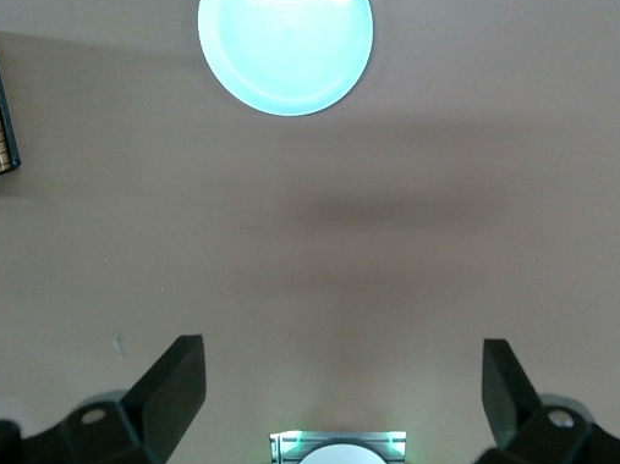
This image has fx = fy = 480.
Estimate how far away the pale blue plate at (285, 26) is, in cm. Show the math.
Physical span ≈ 19.1 cm
Edge pixels: (198, 25), (373, 25)
Apparent span = 373 - 198 = 175 px
Distance = focal length · physical span / apparent span = 480 · 19.1 / 175 = 52.4 cm
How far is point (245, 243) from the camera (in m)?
0.596
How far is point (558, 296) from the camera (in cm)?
62.4
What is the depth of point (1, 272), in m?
0.604
